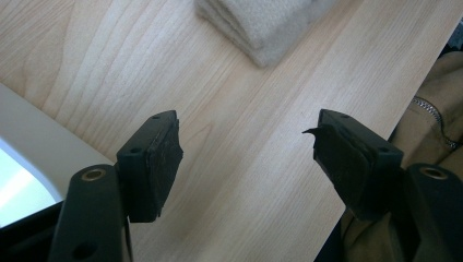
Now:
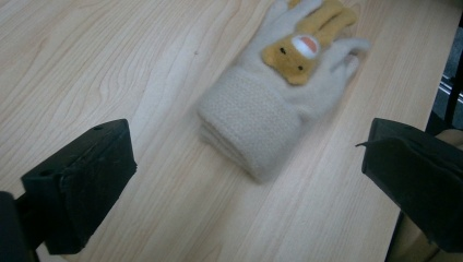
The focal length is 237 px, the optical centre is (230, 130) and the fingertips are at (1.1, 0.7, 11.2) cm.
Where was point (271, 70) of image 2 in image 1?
out of view
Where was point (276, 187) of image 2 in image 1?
[276, 73]
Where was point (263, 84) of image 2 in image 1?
out of view
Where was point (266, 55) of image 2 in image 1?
out of view
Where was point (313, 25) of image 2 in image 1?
out of view
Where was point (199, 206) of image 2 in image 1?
[191, 85]
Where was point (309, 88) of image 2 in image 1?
out of view
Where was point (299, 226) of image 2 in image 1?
[295, 116]
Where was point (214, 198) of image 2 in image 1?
[208, 78]
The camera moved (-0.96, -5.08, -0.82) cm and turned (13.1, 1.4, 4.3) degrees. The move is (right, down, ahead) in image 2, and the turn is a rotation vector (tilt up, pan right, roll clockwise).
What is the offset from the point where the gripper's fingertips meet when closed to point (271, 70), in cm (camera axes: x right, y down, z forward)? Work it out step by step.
In image 1: out of view, so can't triangulate
Estimated depth ~ 18.0 cm
Right of the camera = (x - centre x) * depth / focal length = (271 - 230) * 18.0 / 237 = 3.1 cm
Down from the camera = (y - centre y) * depth / focal length = (70 - 130) * 18.0 / 237 = -4.6 cm
Offset = (right, down, depth) - fingertips = (3.1, -4.6, 18.0) - (1.1, 0.7, 11.2) = (2.0, -5.3, 6.8) cm
Between the fingers? no
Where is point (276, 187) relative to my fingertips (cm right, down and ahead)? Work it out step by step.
In image 1: (276, 73)
Lens distortion: small
Without the rotation = (276, 73) rotated by (-13.1, -1.4, -4.3) degrees = (267, 125)
Disparity in y = 125 - 187 = -62 px
Pixels from centre = 125 - 130 = -5 px
Depth = (focal length * move down - pixels from centre * move ahead) / disparity = (237 * (-5.08) - (-5) * (-0.82)) / (-62) = (-1203.96 - 4.1) / (-62) = -1208.06 / (-62) = 19.5 cm
Right of the camera = (x - centre x) * depth / focal length = (276 - 230) * 19.5 / 237 = 3.8 cm
Down from the camera = (y - centre y) * depth / focal length = (187 - 130) * 19.5 / 237 = 4.7 cm
Offset = (right, down, depth) - fingertips = (3.8, 4.7, 19.5) - (1.1, 0.7, 11.2) = (2.7, 4.0, 8.3) cm
Between the fingers? no
